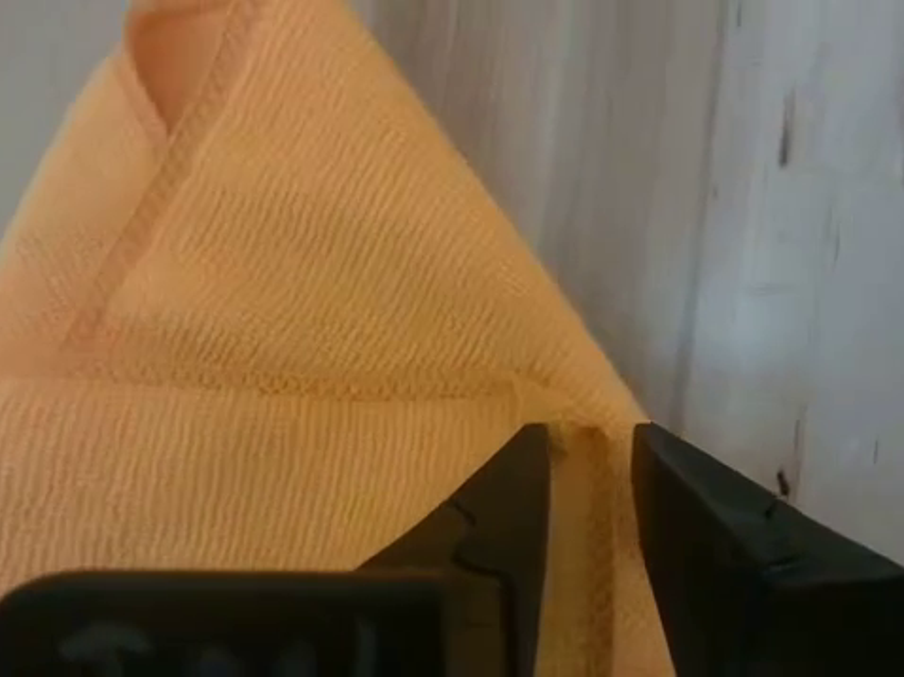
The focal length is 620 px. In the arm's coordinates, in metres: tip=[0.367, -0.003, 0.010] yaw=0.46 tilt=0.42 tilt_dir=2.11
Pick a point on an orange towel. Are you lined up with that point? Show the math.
Orange towel: at (271, 335)
Where the gripper would land: (591, 441)
Gap right in the picture ≈ -0.063 m
Gap up in the picture ≈ 0.020 m
Picture right, in the arm's axes = (cos(yaw), sin(yaw)) = (cos(0.46), sin(0.46)) = (0.896, 0.444)
Picture up, in the arm's axes = (-sin(yaw), cos(yaw)) = (-0.444, 0.896)
Move = gap right × picture right + gap up × picture up = -0.063 × (0.896, 0.444) + 0.020 × (-0.444, 0.896) = (-0.065, -0.010) m
New position = tip + move = (0.367, -0.003) + (-0.065, -0.010) = (0.302, -0.013) m
Distance to move = √((-0.065)² + (-0.010)²) = 0.066 m
Lined up (within 0.02 m)? 0.066 ≥ 0.02, so no
